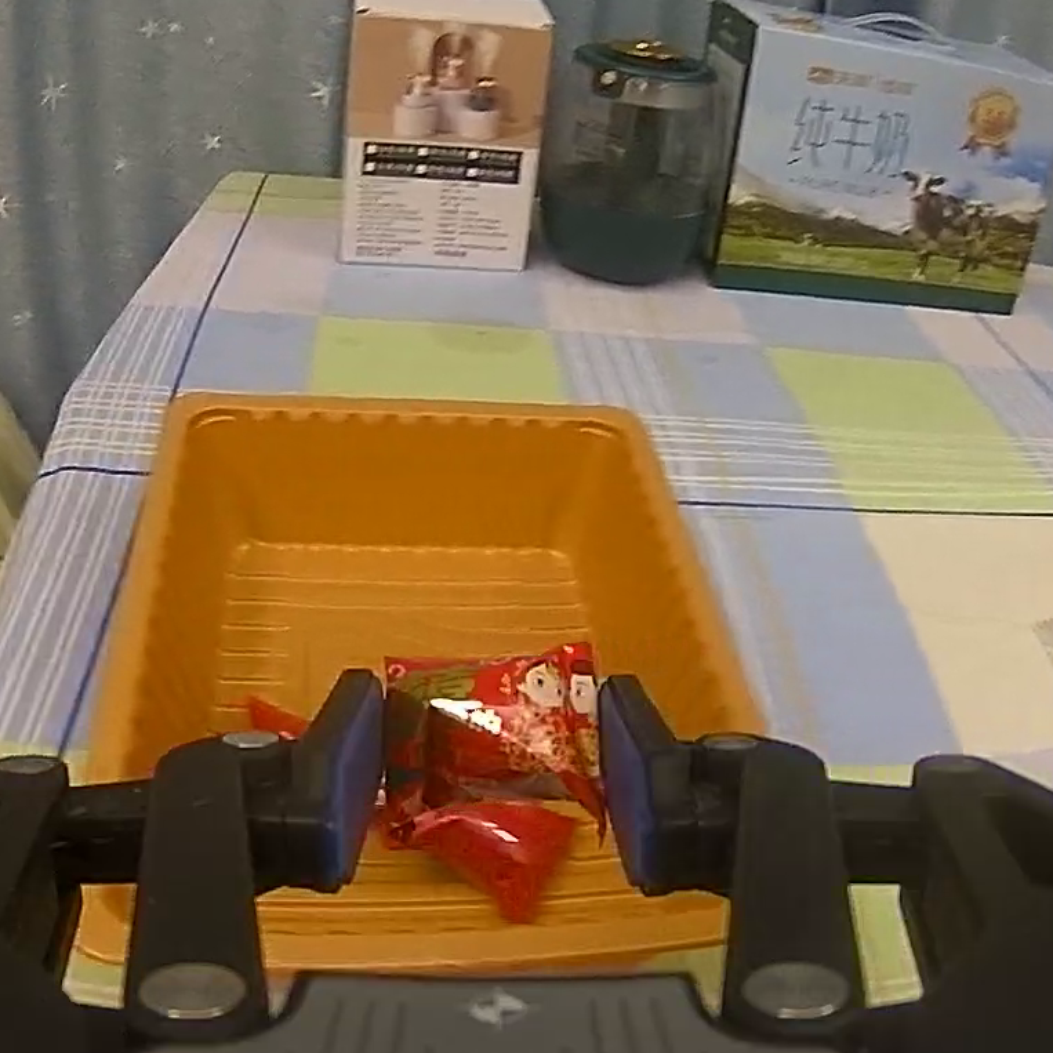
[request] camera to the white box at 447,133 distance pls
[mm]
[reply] 686 mm.
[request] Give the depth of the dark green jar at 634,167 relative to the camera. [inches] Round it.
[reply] 28 in.
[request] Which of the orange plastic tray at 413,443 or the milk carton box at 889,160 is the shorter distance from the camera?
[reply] The orange plastic tray.
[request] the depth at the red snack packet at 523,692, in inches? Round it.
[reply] 6 in.
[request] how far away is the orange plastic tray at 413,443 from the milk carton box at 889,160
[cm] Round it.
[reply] 47 cm.
